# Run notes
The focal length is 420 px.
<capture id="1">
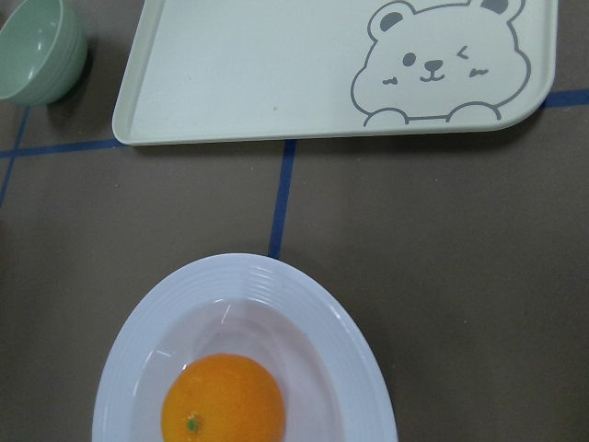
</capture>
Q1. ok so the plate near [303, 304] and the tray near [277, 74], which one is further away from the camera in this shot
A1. It would be the tray.

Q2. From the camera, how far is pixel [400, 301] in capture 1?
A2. It's 26.1 cm away.

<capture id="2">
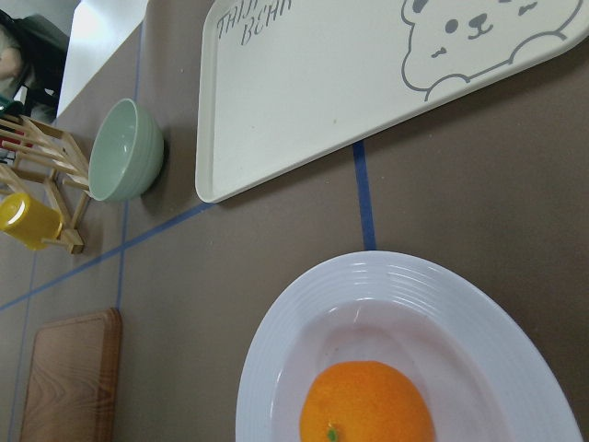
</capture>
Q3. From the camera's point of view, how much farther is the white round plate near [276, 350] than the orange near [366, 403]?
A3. About 8.4 cm further away.

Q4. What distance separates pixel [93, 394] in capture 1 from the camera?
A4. Its depth is about 36.1 cm.

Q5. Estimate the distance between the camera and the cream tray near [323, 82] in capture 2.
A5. About 37.2 cm from the camera.

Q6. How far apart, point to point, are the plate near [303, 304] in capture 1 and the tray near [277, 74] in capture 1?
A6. About 19.7 cm.

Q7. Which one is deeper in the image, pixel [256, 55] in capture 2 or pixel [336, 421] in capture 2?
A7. That would be pixel [256, 55] in capture 2.

